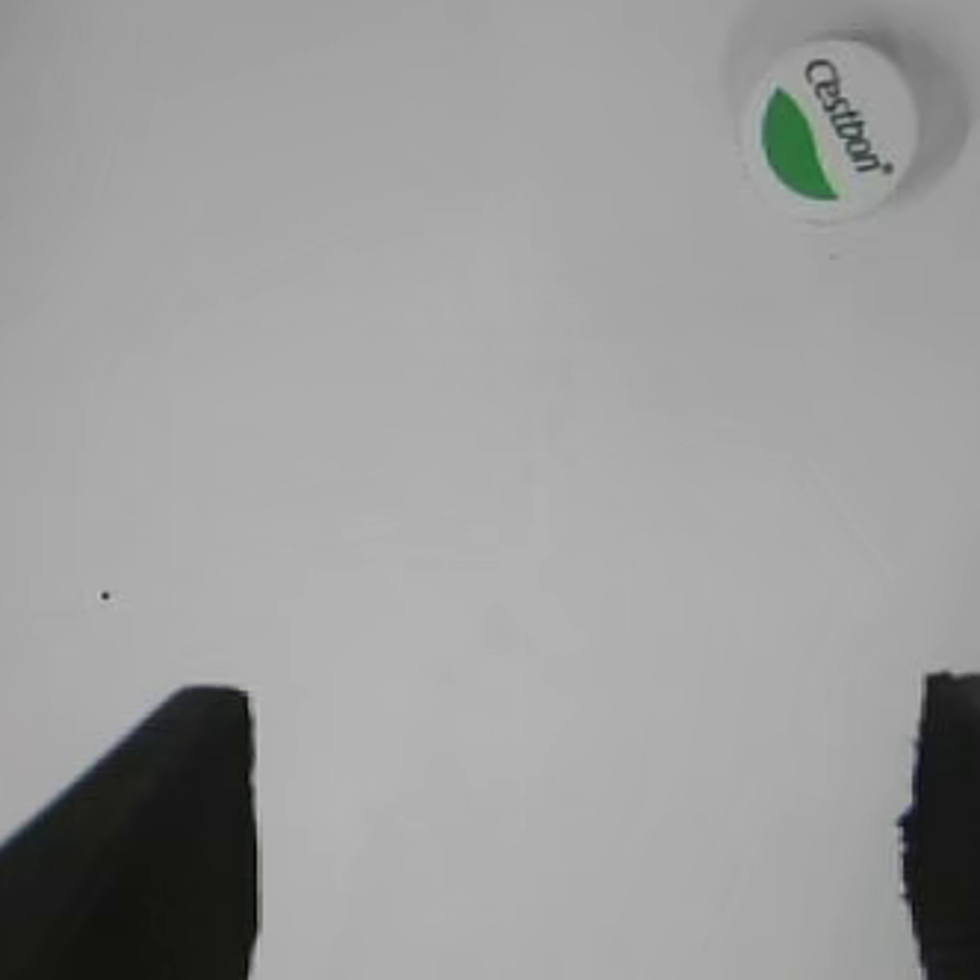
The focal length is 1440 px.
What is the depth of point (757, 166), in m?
0.247
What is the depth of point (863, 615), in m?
0.271
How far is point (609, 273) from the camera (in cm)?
26.3
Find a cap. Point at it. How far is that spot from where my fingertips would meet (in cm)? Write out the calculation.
Where the fingertips would meet: at (586, 793), depth ~ 12.1 cm
Cap: at (830, 122), depth ~ 24.3 cm
Ahead = object depth - fingertip depth = 24.3 - 12.1 = 12.2 cm
Right of the fingertips ~ 4.0 cm
Down from the fingertips ~ -8.7 cm
Distance = sqrt(ahead**2 + right**2 + down**2) = sqrt(12.2**2 + 4.0**2 + (-8.7)**2) = 15.5 cm
